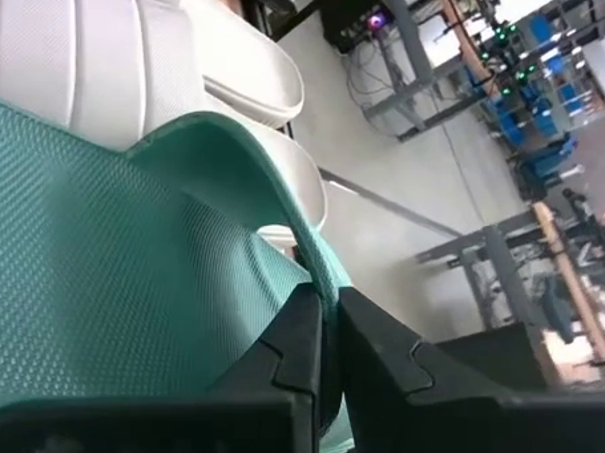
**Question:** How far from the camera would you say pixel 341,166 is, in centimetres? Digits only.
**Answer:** 267.4

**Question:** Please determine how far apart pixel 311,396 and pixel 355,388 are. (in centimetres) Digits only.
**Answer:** 2.7

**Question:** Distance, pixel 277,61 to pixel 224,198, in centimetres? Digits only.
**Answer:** 18.2

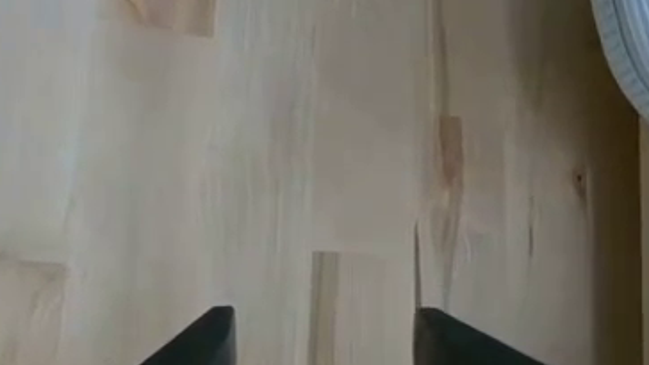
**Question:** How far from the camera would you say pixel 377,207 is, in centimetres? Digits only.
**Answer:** 23.8

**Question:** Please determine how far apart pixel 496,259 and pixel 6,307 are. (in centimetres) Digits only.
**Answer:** 19.1

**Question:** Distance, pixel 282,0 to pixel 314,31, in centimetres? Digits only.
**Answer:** 1.8

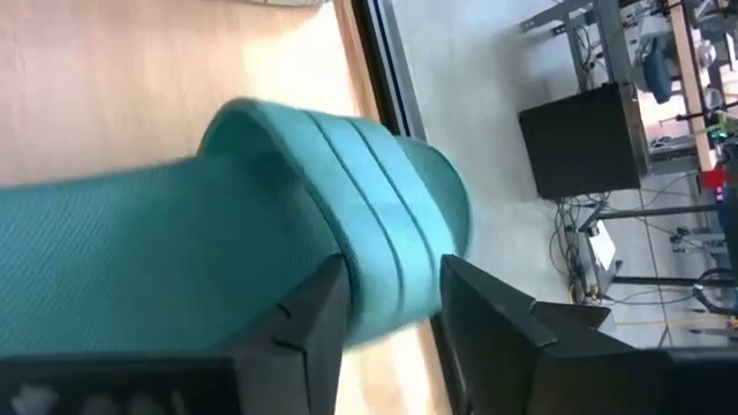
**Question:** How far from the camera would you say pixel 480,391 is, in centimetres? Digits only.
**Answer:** 8.1

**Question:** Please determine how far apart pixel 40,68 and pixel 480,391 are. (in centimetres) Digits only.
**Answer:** 19.9

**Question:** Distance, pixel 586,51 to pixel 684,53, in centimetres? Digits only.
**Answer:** 61.0

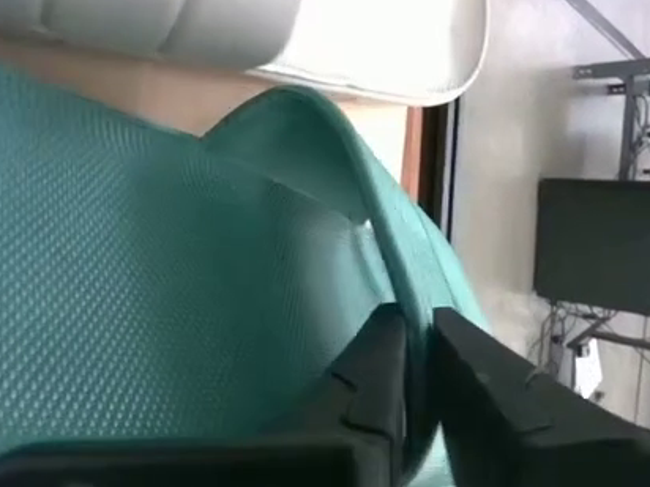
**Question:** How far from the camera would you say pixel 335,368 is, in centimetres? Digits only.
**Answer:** 7.7

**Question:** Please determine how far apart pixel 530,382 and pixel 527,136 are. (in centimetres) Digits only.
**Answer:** 250.6

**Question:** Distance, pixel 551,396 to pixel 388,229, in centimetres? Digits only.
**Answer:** 5.2

